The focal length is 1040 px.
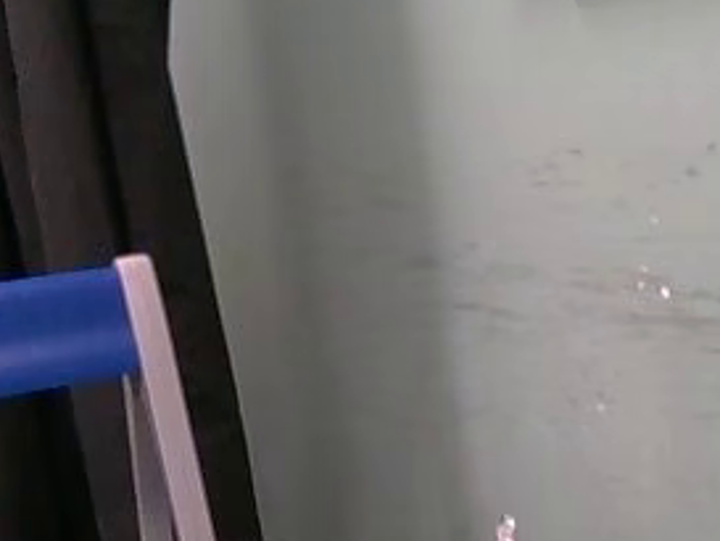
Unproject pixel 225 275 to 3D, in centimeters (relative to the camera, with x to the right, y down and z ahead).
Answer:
(-19.6, 1.2, 158.3)

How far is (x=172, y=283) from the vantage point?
104.7cm

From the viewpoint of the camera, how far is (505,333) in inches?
40.72

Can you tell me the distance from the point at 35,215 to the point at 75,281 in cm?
43.1

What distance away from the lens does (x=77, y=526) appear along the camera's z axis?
1.197 metres

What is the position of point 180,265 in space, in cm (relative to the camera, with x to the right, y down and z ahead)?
(-17.3, -0.2, 105.1)

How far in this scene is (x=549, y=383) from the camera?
98.8 centimetres

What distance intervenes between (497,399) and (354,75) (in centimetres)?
39.7

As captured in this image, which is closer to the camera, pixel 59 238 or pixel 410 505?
pixel 59 238

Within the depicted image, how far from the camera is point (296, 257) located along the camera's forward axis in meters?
1.385

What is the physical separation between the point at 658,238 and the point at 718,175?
80mm

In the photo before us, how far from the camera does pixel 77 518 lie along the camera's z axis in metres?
1.198

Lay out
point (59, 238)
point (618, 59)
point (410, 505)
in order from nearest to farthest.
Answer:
1. point (618, 59)
2. point (59, 238)
3. point (410, 505)

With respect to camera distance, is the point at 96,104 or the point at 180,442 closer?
the point at 180,442

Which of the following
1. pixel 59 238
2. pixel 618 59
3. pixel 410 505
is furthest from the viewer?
pixel 410 505

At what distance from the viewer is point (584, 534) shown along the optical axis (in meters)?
0.977

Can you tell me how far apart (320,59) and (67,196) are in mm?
373

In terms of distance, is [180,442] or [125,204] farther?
[125,204]

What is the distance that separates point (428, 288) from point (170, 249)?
276 mm

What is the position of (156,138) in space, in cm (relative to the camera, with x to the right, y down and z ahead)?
(-19.0, -12.1, 103.9)

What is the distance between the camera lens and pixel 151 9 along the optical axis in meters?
1.051

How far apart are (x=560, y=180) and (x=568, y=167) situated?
15 mm

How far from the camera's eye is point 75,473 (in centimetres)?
120.2
